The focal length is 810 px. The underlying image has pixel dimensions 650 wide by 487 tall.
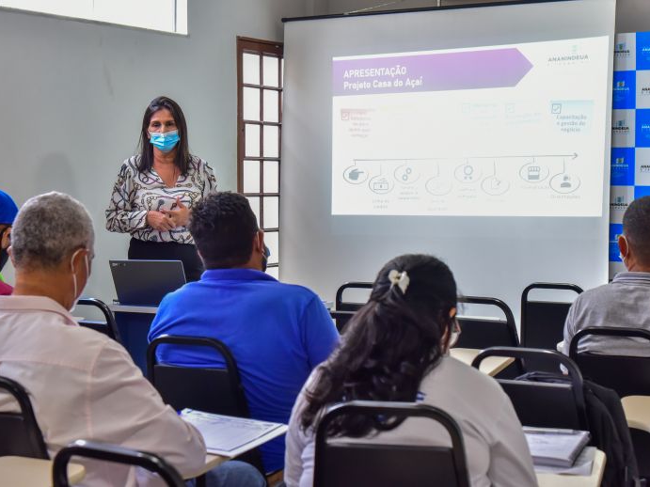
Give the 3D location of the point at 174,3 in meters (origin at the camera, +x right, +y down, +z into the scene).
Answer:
(-1.03, -1.65, 5.57)

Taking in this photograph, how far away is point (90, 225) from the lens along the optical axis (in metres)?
1.80

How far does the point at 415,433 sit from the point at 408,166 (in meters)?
4.32

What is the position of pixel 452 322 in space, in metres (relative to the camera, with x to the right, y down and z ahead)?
(0.25, 0.16, 1.60)

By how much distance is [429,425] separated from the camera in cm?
143

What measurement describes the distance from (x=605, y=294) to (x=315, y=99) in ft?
12.1

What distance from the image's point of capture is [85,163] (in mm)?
4931

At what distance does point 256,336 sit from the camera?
2183 mm

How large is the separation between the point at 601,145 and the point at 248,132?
8.27ft

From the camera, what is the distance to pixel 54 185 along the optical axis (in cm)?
475

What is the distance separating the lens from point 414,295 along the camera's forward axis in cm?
153

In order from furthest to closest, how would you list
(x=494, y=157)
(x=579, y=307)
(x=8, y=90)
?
(x=494, y=157) → (x=8, y=90) → (x=579, y=307)

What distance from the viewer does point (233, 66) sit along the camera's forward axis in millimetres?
5971

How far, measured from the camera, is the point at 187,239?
13.9ft

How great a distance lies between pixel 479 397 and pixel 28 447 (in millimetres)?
849

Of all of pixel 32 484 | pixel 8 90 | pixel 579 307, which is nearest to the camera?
pixel 32 484

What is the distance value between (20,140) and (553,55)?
10.9 ft

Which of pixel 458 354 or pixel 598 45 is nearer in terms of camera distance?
pixel 458 354

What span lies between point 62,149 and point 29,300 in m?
3.35

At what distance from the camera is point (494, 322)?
9.87ft

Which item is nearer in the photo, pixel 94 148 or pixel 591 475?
pixel 591 475

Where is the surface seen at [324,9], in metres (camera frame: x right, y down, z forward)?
(-0.01, -1.95, 6.80)
